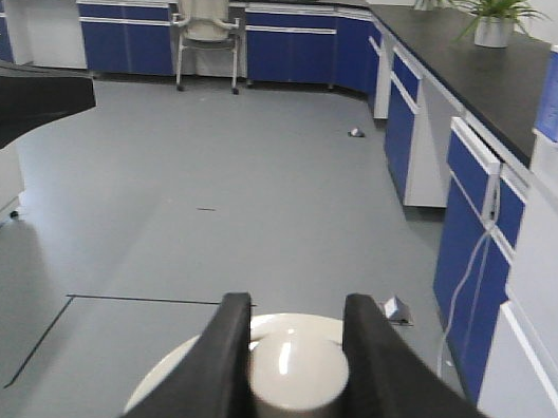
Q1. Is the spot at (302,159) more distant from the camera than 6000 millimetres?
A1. no

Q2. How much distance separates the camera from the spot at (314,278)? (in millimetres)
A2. ~1965 millimetres

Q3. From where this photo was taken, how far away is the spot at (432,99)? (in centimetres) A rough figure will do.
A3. ~215 centimetres

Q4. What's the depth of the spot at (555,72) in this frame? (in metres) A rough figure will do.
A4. ~0.63 metres

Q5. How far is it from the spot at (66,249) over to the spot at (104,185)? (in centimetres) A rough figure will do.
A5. ~65 centimetres

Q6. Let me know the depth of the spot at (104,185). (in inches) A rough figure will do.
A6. ~106 inches

